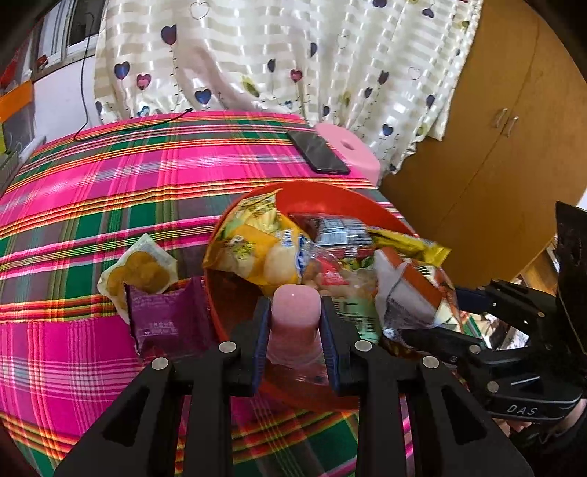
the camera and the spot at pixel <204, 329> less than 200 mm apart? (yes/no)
Yes.
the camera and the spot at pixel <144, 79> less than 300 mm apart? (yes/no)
No.
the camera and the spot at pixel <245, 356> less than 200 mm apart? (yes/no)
Yes.
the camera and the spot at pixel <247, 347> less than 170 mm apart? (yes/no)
Yes.
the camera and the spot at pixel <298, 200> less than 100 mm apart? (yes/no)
No.
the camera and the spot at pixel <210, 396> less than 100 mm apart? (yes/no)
Yes.
